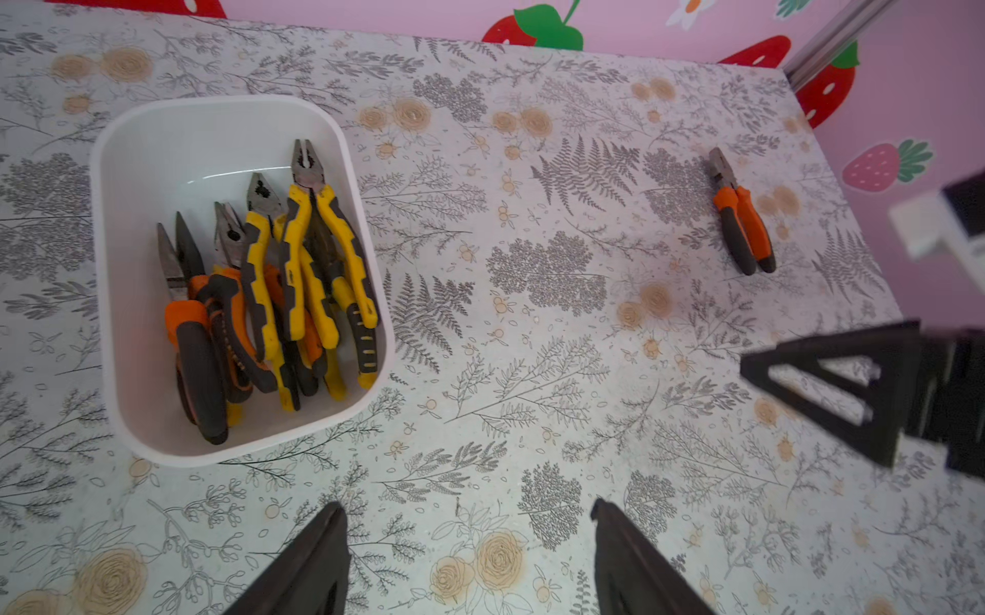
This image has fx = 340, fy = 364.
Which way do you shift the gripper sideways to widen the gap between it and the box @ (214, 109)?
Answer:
Right
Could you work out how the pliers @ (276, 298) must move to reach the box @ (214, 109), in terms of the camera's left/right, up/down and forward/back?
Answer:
54 mm to the left, 134 mm up, 11 mm forward
